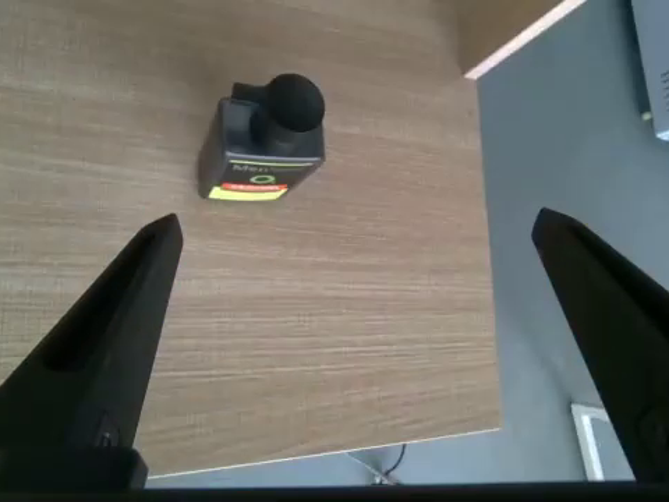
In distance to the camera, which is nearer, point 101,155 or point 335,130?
point 101,155

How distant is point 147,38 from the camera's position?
0.336 m

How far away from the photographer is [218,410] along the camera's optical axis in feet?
1.037

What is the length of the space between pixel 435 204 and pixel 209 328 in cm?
22.9

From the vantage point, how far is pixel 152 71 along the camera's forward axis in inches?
13.15

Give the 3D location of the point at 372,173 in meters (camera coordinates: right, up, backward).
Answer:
(0.033, 0.068, -0.403)

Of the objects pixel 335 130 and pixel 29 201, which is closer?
pixel 29 201

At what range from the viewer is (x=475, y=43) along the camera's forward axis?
0.447 m

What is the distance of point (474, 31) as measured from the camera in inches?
17.65

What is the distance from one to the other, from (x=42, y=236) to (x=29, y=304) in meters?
0.044

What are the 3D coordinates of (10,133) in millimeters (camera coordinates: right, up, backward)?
(-211, 77, -288)

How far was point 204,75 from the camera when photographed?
35.0 centimetres

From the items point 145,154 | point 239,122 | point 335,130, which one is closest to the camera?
point 239,122

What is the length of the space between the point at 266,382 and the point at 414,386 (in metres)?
0.129

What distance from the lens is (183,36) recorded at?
34.8 centimetres

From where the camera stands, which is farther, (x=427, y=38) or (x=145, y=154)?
(x=427, y=38)

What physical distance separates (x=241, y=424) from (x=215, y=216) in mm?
151

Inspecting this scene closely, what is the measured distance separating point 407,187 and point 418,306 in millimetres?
106

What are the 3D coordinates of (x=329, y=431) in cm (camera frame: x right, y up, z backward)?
(-0.4, -13.8, -34.9)

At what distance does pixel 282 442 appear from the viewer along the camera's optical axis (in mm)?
332

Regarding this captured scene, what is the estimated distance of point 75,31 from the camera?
0.315m

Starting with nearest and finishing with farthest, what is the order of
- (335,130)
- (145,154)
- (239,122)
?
(239,122) → (145,154) → (335,130)

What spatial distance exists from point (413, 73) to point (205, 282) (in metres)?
0.279
